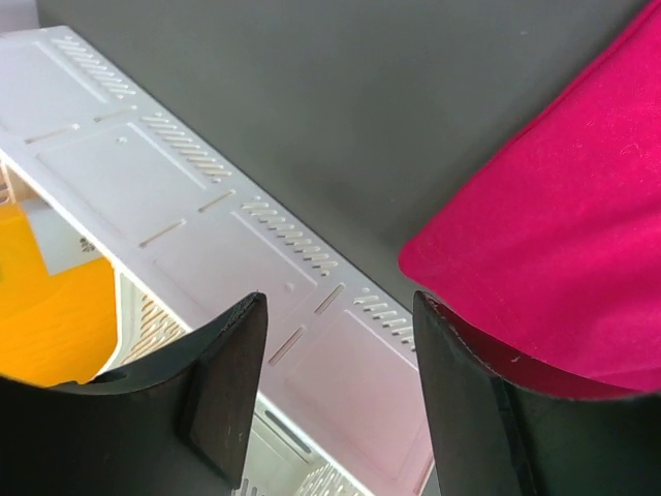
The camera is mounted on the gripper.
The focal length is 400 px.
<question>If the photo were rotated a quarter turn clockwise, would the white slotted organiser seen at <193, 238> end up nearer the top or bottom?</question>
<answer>top</answer>
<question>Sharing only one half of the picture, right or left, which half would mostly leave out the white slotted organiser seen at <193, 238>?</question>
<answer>right</answer>
